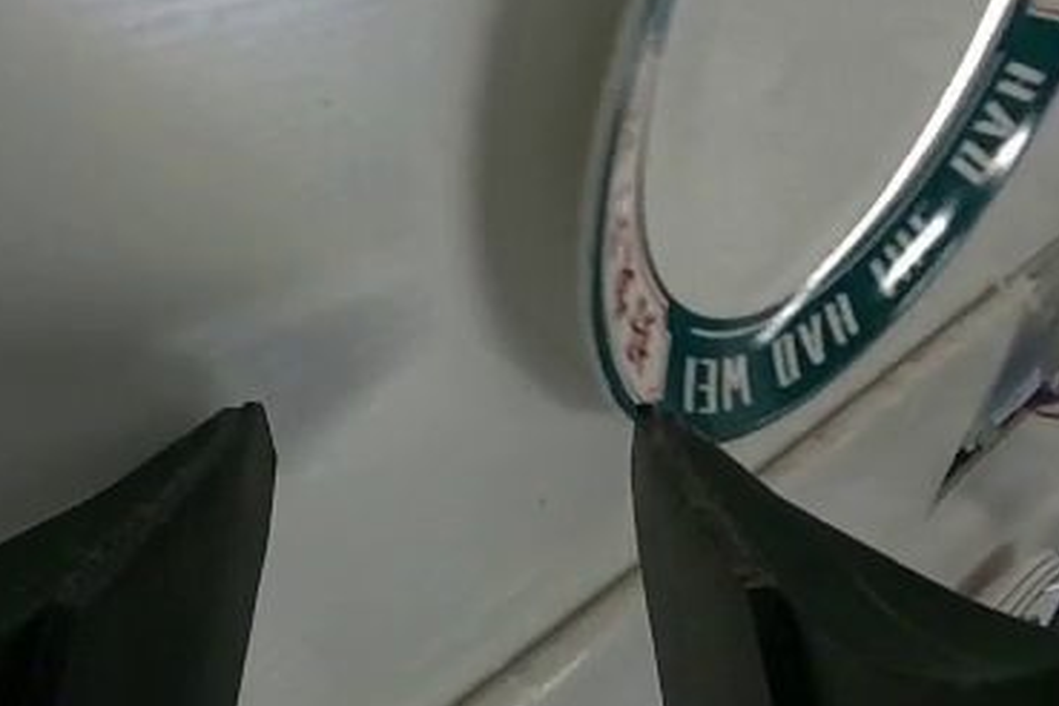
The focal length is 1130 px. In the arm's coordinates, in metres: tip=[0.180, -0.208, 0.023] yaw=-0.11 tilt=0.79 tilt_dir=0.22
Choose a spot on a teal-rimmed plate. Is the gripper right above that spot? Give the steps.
Teal-rimmed plate: pixel (859, 7)
Where the gripper would land: (351, 364)
Error right in the image ≈ 0.120 m
Error up in the image ≈ 0.020 m
Image right, in the arm's axes = (cos(yaw), sin(yaw)) = (cos(-0.11), sin(-0.11)) = (0.994, -0.110)
Image up, in the arm's axes = (-sin(yaw), cos(yaw)) = (0.110, 0.994)
Move = error right * image right + error up * image up = 0.120 * (0.994, -0.110) + 0.020 * (0.110, 0.994) = (0.121, 0.007) m
Goal = tip + move = (0.180, -0.208) + (0.121, 0.007) = (0.301, -0.201) m
Length of the move = sqrt(0.121^2 + 0.007^2) = 0.121 m
Lined up (within 0.02 m)? 0.121 >= 0.02, so no
